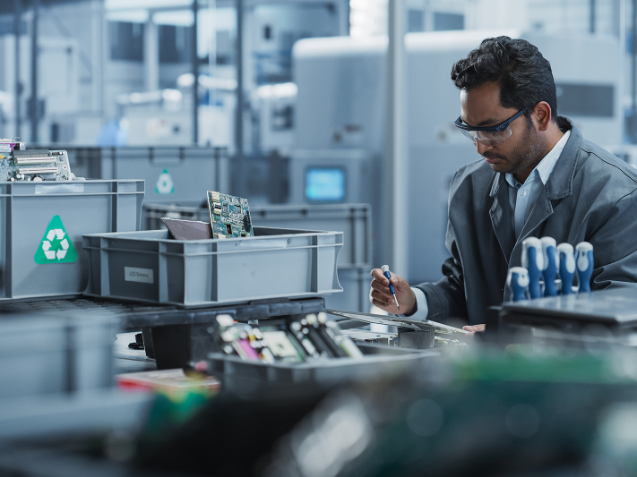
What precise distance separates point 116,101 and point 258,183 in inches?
68.2

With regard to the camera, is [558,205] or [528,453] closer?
[528,453]

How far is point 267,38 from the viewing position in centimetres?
776

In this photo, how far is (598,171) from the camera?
2.12m

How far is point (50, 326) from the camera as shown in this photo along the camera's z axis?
0.97m

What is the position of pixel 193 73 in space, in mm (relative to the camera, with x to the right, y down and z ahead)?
(-1088, -1433, 7882)

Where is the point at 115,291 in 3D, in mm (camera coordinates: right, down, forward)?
(-404, 105, 1812)

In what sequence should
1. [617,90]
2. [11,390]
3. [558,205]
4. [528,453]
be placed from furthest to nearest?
1. [617,90]
2. [558,205]
3. [11,390]
4. [528,453]

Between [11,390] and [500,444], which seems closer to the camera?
[500,444]

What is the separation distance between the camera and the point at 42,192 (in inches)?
72.2

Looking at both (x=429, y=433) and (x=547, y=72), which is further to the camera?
(x=547, y=72)

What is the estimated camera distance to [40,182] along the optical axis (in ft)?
5.99

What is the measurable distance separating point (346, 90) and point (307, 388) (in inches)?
233

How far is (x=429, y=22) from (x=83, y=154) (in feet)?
12.5

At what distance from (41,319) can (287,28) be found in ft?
22.9

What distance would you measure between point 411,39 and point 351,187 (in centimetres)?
120

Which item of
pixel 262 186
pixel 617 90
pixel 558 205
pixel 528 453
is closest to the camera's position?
pixel 528 453

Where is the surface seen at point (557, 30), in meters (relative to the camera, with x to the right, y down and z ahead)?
(1.68, -1.46, 6.24)

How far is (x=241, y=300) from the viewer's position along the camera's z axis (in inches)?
67.6

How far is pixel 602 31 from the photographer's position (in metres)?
6.29

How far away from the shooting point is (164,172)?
173 inches

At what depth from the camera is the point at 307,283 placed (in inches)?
71.7

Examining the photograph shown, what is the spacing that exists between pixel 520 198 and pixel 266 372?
1.13m
